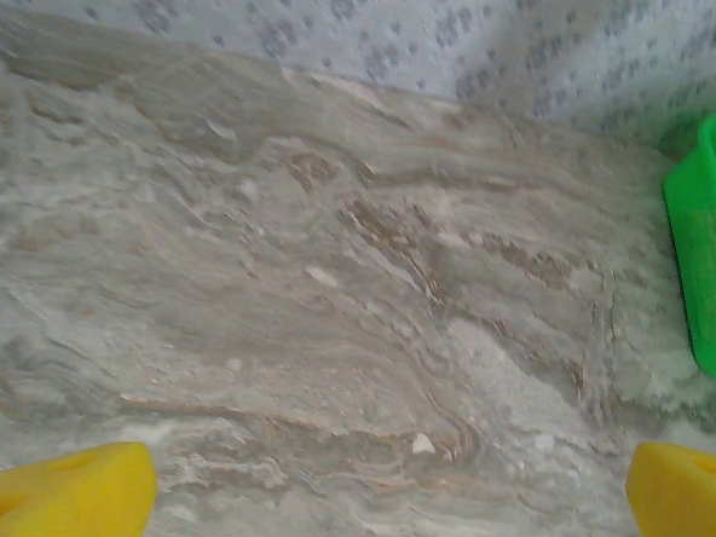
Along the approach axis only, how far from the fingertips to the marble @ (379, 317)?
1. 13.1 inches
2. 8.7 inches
1.

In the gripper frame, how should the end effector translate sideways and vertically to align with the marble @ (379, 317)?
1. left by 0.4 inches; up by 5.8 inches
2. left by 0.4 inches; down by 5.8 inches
2.

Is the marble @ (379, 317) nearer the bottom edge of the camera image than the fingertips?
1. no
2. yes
1.

